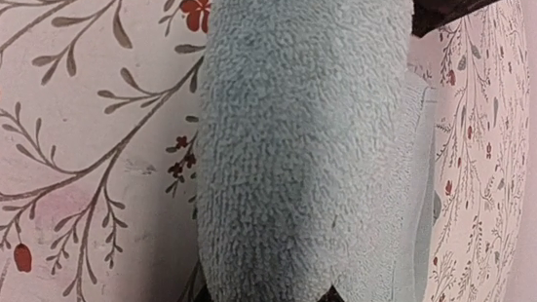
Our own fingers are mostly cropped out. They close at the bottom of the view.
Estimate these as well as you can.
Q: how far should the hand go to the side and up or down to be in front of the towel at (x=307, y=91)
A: right: 9 mm, then up: 63 mm
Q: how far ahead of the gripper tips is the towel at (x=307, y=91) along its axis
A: 7 mm
